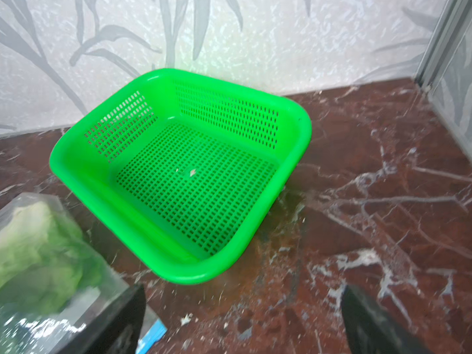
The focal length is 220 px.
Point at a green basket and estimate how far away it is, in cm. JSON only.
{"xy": [180, 158], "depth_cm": 42.6}
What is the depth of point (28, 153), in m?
0.55
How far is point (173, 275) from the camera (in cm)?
21.2
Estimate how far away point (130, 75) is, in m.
0.51
